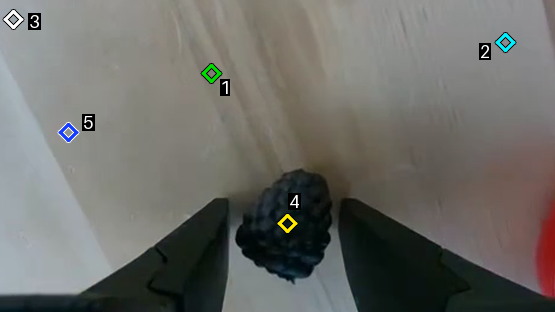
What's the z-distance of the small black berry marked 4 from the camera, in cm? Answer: 10.0 centimeters
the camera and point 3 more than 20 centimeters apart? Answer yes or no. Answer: no
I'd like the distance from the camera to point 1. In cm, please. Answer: 10.2 centimeters
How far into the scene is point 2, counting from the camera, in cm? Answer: 10.4 centimeters
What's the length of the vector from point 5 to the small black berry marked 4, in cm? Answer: 6.4 centimeters
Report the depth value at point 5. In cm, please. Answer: 10.4 centimeters
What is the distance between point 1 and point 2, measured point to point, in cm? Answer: 7.7 centimeters
